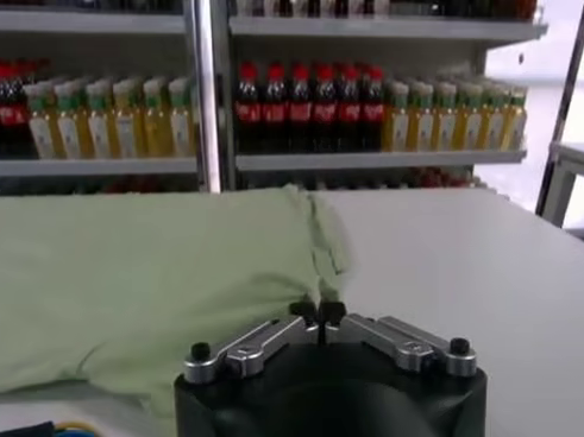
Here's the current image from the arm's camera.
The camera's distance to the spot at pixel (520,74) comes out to 1553mm.
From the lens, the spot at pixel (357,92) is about 1100mm away.
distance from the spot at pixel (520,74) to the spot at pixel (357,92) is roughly 898mm
